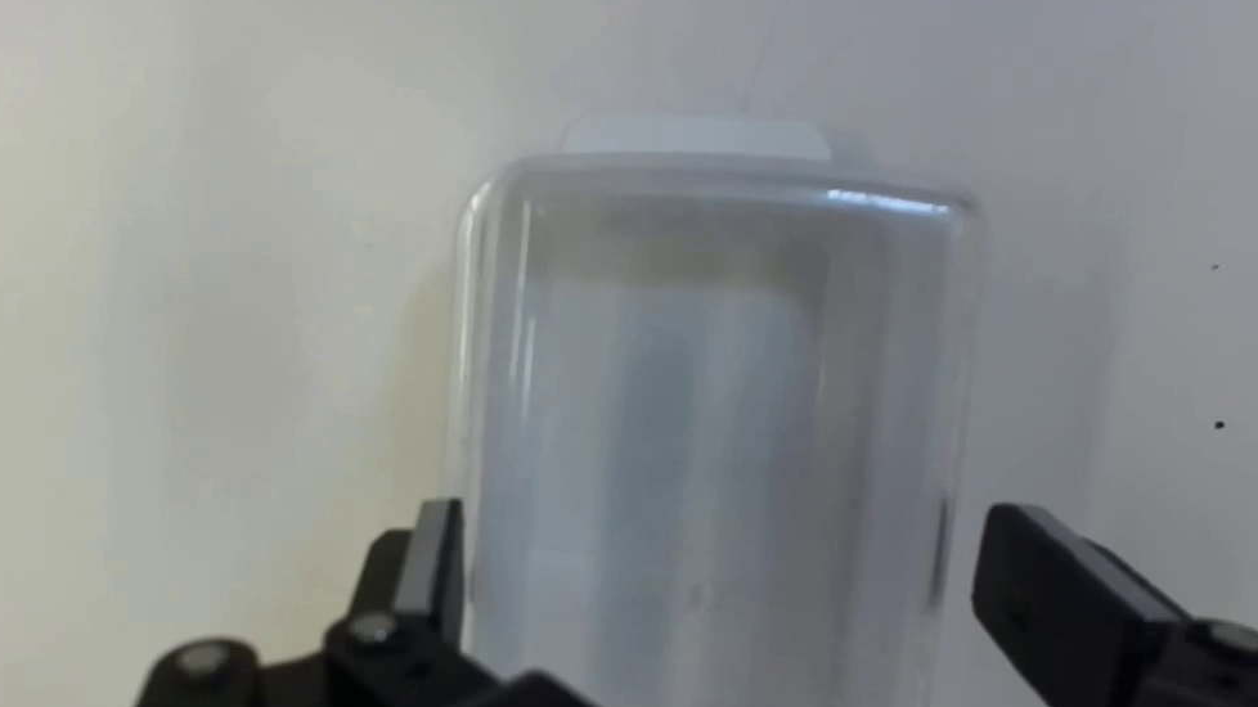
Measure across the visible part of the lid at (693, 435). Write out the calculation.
Real size ~ 12.2 cm
Edge pixels: (453, 423), (956, 450)
Size in pixels = sqrt((956 - 453)**2 + (450 - 423)**2) = 504 px
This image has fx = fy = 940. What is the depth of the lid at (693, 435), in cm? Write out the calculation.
Depth = focal length * real size / size in pixels = 940 * 12.2 / 504 = 22.8 cm
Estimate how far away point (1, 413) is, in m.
0.240
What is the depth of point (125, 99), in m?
0.226
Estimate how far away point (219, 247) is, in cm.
23.0
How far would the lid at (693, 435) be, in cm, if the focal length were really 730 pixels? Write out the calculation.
Depth = focal length * real size / size in pixels = 730 * 12.2 / 504 = 17.7 cm
